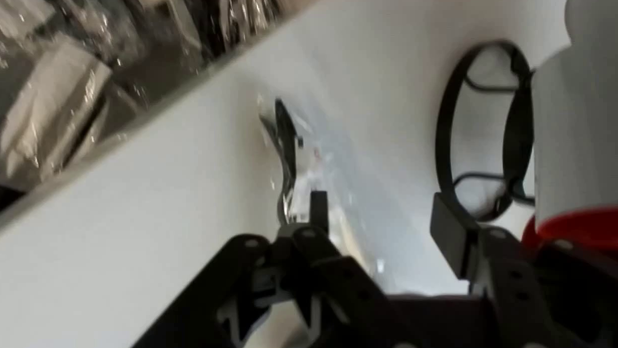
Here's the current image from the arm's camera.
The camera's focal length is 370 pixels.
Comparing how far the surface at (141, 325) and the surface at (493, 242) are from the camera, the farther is the surface at (141, 325).
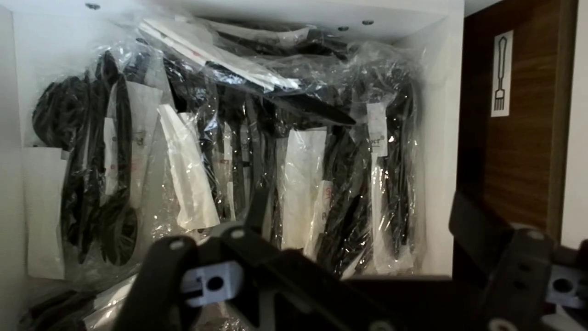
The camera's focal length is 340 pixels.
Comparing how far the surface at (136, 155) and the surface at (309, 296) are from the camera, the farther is the surface at (136, 155).
